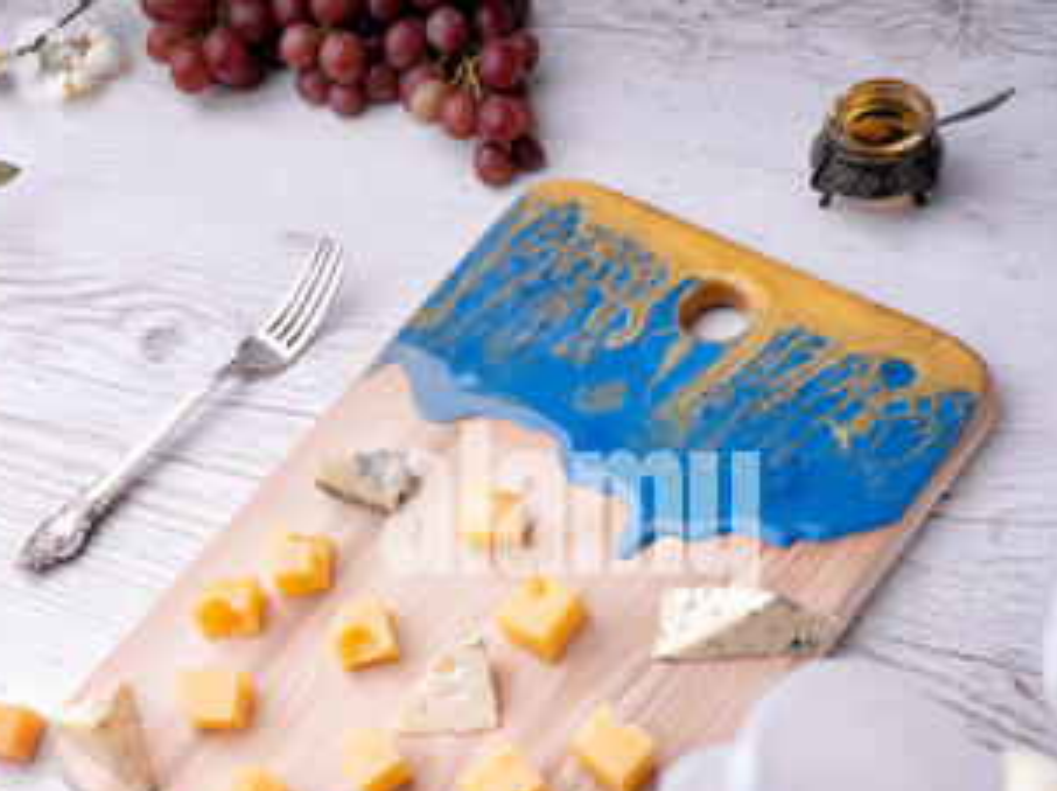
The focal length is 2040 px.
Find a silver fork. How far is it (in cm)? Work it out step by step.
Location: (239, 365)
Opposite edges: (26, 568), (344, 264)
Size in pixels = √((344 − 26)² + (568 − 264)²) = 440 px
Actual size ≈ 16.8 cm
Distance = focal length × actual size ÷ size in pixels = 2040 × 16.8 ÷ 440 = 77.9 cm
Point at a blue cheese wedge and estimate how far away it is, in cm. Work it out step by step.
Location: (740, 624)
Opposite edges: (659, 624), (838, 628)
Size in pixels = √((838 − 659)² + (628 − 624)²) = 179 px
Actual size ≈ 5.9 cm
Distance = focal length × actual size ÷ size in pixels = 2040 × 5.9 ÷ 179 = 67.2 cm
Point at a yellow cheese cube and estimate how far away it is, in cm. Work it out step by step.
Location: (614, 754)
Opposite edges: (586, 722), (642, 782)
Size in pixels = √((642 − 586)² + (782 − 722)²) = 82 px
Actual size ≈ 2.6 cm
Distance = focal length × actual size ÷ size in pixels = 2040 × 2.6 ÷ 82 = 64.7 cm
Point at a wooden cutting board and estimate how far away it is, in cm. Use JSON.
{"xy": [589, 386], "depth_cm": 74.0}
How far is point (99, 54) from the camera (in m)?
0.861
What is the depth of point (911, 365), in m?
0.724
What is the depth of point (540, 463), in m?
0.731
